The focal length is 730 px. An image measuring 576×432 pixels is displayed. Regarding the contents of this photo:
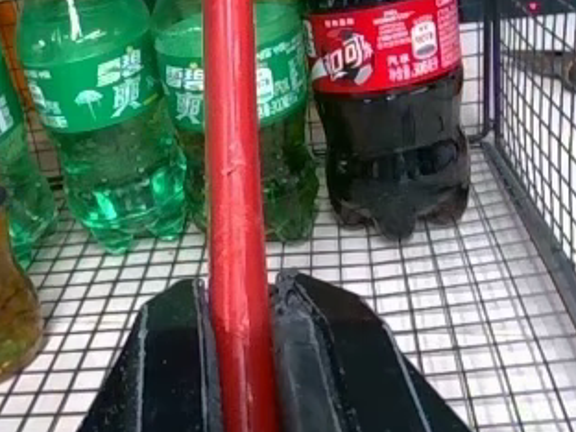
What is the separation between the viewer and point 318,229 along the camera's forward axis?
35.8cm

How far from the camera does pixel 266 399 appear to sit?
8.0cm

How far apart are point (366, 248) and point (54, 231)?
0.164 metres

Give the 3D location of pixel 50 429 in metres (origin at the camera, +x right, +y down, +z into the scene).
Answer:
(-0.084, 0.076, 0.248)

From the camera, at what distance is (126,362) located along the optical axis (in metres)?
0.074

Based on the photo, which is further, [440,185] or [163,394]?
[440,185]

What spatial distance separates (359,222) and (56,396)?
6.21 inches

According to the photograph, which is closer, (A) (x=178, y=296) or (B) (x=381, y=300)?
(A) (x=178, y=296)

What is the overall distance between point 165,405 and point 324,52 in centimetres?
26.1

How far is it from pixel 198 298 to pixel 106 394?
0.020 m

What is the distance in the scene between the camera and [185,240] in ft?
1.201

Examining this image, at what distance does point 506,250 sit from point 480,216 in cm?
2.8

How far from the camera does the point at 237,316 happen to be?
84mm

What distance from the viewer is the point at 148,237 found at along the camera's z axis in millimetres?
367

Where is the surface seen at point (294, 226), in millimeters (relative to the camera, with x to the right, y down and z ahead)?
(2, 5, 340)

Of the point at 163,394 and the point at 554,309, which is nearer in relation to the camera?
the point at 163,394

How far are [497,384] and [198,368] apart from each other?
195 millimetres

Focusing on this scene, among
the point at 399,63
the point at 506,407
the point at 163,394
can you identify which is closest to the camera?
the point at 163,394

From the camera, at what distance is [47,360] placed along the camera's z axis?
29.0cm

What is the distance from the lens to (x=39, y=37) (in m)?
0.313

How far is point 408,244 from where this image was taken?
33.9 cm

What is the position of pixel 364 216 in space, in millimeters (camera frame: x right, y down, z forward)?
(34, 1, 341)

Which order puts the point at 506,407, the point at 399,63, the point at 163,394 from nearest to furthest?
the point at 163,394
the point at 506,407
the point at 399,63
